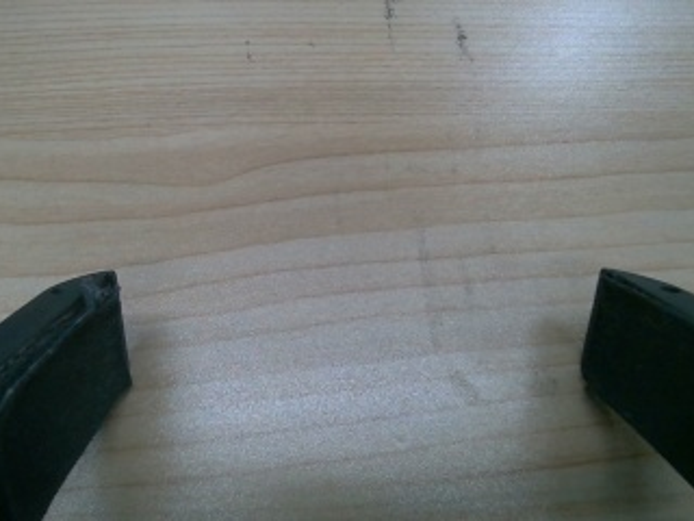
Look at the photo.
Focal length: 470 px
The distance from the camera to point (105,428) is 92mm.
The range from the camera to point (183,357) is 111mm.
The camera sees point (48,452) at a depth of 63mm.
